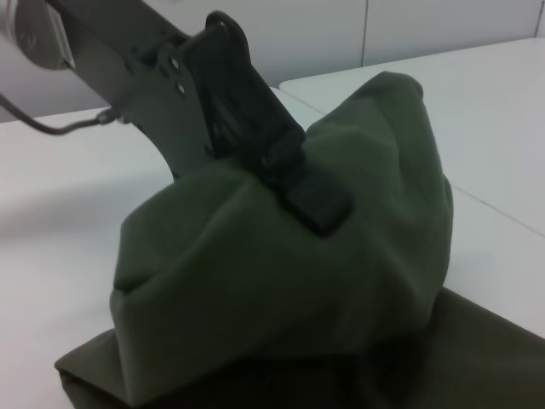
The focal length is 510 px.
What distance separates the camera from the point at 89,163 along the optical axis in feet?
1.81

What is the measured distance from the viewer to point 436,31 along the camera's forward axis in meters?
0.94

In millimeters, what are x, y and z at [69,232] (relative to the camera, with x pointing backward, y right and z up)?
(-436, -175, -23)

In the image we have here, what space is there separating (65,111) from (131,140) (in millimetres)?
183

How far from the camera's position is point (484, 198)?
477mm

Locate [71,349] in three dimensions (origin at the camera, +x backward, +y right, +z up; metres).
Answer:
(-0.321, -0.127, -0.089)

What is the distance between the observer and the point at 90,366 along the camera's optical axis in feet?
0.97

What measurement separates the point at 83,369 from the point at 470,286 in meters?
0.26

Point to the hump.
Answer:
(375,196)

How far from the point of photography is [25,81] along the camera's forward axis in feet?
2.27

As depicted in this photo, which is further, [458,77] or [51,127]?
[458,77]

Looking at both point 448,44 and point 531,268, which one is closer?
point 531,268

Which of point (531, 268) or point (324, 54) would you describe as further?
point (324, 54)

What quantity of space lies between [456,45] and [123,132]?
0.66 metres

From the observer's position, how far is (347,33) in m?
0.86

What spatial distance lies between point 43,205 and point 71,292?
14.0 cm

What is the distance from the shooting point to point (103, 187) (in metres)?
0.51

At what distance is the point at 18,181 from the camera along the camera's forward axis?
51.7 centimetres
